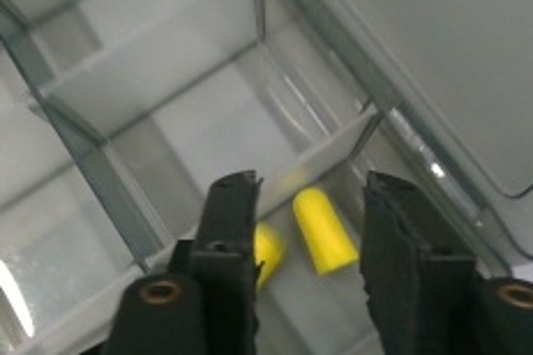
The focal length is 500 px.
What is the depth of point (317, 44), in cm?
16.0
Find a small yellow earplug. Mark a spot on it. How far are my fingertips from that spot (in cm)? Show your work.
Where the fingertips would meet: pixel (299, 204), depth: about 11.2 cm
Small yellow earplug: pixel (333, 252), depth: about 13.7 cm
Forward = object depth - fingertip depth = 13.7 - 11.2 = 2.5 cm
Right of the fingertips: about 1.1 cm
Down from the fingertips: about 1.5 cm
Straight-line distance = sqrt(forward^2 + right^2 + down^2) = sqrt(2.5^2 + 1.1^2 + 1.5^2) = 3.1 cm
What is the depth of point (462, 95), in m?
0.15
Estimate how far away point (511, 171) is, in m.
0.15
